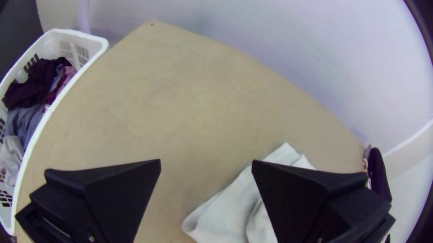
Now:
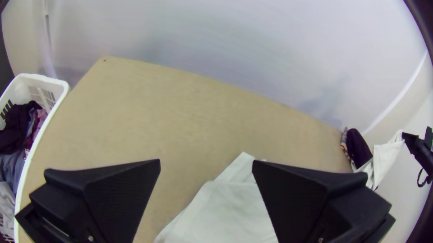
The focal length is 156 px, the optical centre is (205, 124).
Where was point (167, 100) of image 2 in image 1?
[216, 74]
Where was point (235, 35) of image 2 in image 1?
[290, 26]
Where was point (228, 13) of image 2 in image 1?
[286, 3]
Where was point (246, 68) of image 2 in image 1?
[293, 61]
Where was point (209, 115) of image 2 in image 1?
[258, 99]
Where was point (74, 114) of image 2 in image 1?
[111, 72]
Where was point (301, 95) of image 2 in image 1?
[337, 101]
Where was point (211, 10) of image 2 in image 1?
out of view
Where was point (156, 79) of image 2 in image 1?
[207, 52]
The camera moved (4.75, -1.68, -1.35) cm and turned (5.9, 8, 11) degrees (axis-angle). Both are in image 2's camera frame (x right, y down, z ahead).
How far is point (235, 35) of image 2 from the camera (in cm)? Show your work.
Match in image 1: (290, 26)
Lens distortion: too large to triangulate
Estimated depth: about 39.2 cm
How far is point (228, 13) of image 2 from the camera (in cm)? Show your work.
Match in image 1: (286, 3)
Lens distortion: too large to triangulate
Estimated depth: about 34.0 cm
